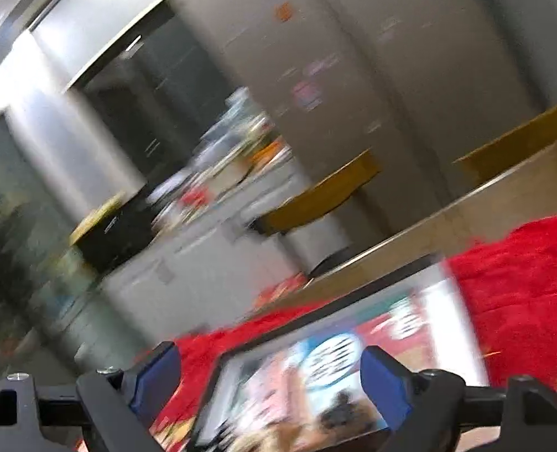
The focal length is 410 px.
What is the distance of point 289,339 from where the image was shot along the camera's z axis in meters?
0.51

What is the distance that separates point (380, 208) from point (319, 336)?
3.535 ft

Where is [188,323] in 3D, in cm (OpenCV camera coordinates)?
(-50.7, 54.8, 225.4)

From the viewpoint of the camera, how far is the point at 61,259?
2207 mm

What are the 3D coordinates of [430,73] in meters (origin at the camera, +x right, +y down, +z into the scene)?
(0.520, -0.533, 1.291)

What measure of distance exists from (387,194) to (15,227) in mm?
1955

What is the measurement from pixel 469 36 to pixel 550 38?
0.981 feet

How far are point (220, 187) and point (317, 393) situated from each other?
5.511ft

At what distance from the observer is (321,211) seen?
4.019 feet

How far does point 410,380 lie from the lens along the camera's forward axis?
0.298 feet

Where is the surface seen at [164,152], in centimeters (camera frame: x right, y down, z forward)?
(-69.2, -45.2, 243.1)

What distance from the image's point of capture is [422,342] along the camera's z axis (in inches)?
14.66

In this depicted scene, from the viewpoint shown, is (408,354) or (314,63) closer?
(408,354)

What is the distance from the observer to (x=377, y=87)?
4.379ft

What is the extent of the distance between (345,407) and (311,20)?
128.3 centimetres

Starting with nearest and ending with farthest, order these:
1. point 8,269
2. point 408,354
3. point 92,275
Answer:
point 408,354, point 8,269, point 92,275

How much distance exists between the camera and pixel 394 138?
1393 millimetres

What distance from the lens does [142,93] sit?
230.0 centimetres

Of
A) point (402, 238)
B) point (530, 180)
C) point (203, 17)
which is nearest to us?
point (530, 180)

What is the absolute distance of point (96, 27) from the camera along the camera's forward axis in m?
2.09

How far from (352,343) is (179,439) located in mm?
266

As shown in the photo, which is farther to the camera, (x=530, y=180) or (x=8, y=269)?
(x=8, y=269)

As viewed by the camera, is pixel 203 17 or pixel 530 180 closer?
pixel 530 180
